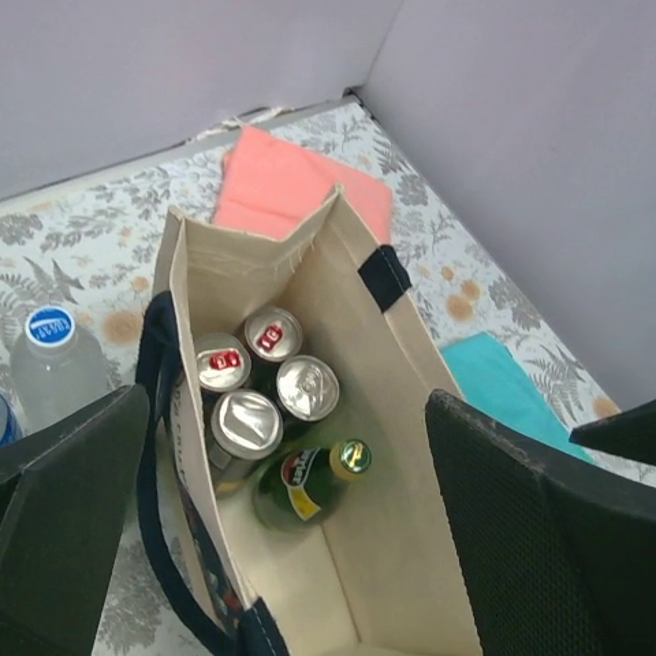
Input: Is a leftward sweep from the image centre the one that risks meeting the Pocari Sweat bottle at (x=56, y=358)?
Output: yes
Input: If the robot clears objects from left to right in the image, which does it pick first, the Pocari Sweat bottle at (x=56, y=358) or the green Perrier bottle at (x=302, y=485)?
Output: the Pocari Sweat bottle
